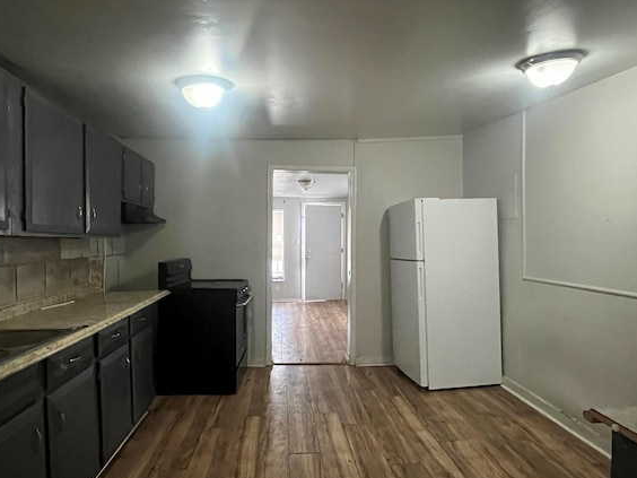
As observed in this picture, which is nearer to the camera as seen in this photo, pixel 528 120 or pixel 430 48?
pixel 430 48

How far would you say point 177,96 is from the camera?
2.91 metres

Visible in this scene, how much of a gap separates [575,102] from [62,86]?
3335 millimetres

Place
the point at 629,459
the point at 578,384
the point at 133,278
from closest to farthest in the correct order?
1. the point at 629,459
2. the point at 578,384
3. the point at 133,278

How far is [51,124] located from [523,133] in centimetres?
321

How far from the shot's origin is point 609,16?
74.8 inches

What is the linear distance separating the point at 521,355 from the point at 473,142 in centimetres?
197

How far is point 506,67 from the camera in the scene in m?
2.47

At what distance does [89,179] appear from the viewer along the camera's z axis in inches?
103

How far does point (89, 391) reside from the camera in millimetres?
2026

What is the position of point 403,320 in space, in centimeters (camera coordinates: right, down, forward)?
(79, 75, 386)

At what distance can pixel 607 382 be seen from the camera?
2541 millimetres

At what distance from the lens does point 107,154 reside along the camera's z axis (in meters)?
2.90

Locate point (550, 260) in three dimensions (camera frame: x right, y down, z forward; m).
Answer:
(1.67, 0.16, 3.05)

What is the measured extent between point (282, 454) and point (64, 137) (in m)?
2.21

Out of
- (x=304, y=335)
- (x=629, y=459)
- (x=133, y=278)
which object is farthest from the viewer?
(x=304, y=335)

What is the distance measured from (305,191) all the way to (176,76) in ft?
17.3

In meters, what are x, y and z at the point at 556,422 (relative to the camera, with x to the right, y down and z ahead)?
(1.66, 1.28, 2.92)

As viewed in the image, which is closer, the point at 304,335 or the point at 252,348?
the point at 252,348

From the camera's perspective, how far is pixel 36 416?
157cm

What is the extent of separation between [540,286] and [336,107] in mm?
2036

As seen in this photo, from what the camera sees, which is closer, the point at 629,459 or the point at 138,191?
the point at 629,459

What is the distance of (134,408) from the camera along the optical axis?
269 cm
